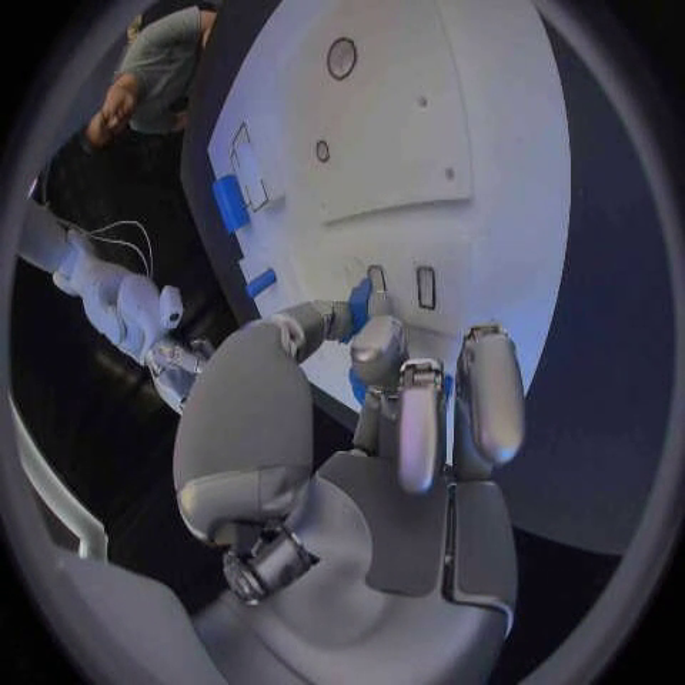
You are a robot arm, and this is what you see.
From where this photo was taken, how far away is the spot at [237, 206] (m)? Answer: 0.194
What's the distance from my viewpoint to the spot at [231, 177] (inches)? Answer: 7.0
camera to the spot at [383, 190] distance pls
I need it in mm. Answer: 99
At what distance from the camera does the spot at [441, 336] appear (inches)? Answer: 5.2
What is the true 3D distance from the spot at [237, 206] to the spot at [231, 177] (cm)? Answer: 3.1
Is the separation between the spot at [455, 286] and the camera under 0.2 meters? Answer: Yes
